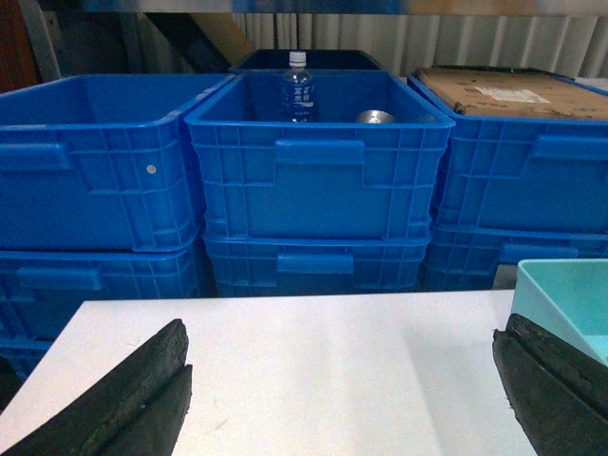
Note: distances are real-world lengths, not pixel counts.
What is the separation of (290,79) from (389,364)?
54.4cm

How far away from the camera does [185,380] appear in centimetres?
10.3

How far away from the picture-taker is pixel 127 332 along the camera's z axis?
44.6 cm

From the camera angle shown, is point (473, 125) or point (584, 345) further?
point (473, 125)

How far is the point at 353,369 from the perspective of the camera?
0.402 metres

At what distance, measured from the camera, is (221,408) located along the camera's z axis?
0.362 meters

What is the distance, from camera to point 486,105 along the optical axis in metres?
0.572

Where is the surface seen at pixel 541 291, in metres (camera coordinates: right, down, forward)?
(0.206, 0.048, 0.346)

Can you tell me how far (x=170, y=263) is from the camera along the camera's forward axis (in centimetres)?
49.0

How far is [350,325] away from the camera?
0.457 meters

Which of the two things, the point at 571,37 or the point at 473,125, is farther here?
the point at 571,37

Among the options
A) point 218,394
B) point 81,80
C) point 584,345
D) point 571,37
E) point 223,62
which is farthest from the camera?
point 571,37

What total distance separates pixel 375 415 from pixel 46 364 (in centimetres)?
34.9

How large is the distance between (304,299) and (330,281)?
69mm

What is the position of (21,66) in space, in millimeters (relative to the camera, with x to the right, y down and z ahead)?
(-571, -338, 751)

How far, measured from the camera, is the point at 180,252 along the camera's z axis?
1.607 ft

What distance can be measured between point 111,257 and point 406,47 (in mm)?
1796
